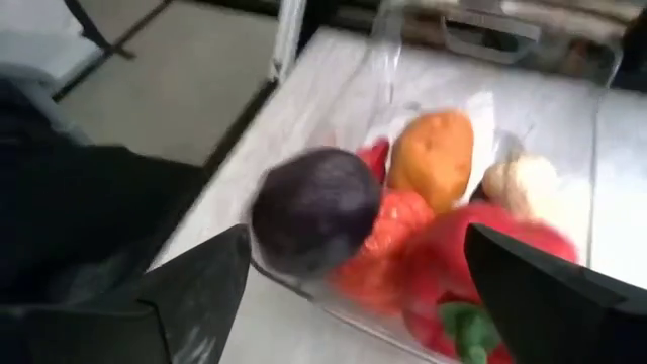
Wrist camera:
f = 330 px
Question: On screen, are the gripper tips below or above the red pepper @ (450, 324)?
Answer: above

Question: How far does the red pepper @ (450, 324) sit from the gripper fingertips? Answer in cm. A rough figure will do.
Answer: roughly 6cm

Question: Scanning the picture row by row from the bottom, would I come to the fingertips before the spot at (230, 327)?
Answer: no

